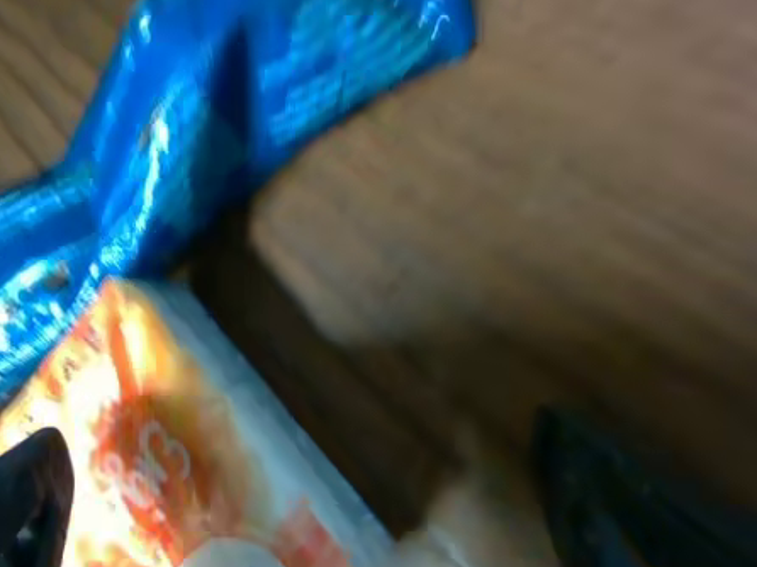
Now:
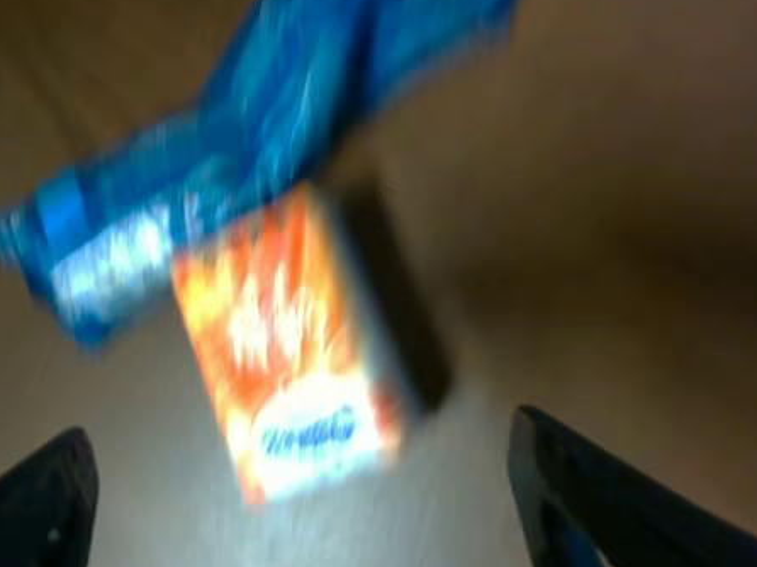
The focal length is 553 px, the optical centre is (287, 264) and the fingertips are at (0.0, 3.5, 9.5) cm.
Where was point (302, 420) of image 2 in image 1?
out of view
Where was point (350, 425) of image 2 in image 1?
out of view
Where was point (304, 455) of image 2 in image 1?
out of view
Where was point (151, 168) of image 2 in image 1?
out of view
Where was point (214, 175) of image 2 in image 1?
[41, 281]
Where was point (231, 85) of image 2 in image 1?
[92, 151]
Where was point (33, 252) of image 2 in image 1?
out of view
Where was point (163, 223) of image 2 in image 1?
out of view
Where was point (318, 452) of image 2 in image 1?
out of view
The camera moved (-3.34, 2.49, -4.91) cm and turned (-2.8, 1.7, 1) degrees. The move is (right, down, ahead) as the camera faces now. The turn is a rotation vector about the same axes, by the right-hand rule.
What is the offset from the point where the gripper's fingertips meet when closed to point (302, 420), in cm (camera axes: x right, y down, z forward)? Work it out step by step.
Same point in image 1: out of view, so can't triangulate
Estimated depth ≈ 13.9 cm
Right of the camera = (x − centre x) × depth ÷ focal length = (302 − 287) × 13.9 ÷ 553 = 0.4 cm
Down from the camera = (y − centre y) × depth ÷ focal length = (420 − 264) × 13.9 ÷ 553 = 3.9 cm
From the fingertips = (right, down, depth) − fingertips = (0.4, 3.9, 13.9) − (0.0, 3.5, 9.5) = (0.4, 0.4, 4.4) cm
Between the fingers? no
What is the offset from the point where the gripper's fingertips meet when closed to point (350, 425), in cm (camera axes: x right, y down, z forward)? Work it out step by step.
Same point in image 1: out of view, so can't triangulate
Estimated depth ≈ 13.5 cm
Right of the camera = (x − centre x) × depth ÷ focal length = (350 − 287) × 13.5 ÷ 553 = 1.5 cm
Down from the camera = (y − centre y) × depth ÷ focal length = (425 − 264) × 13.5 ÷ 553 = 3.9 cm
From the fingertips = (right, down, depth) − fingertips = (1.5, 3.9, 13.5) − (0.0, 3.5, 9.5) = (1.5, 0.4, 4.0) cm
Between the fingers? no
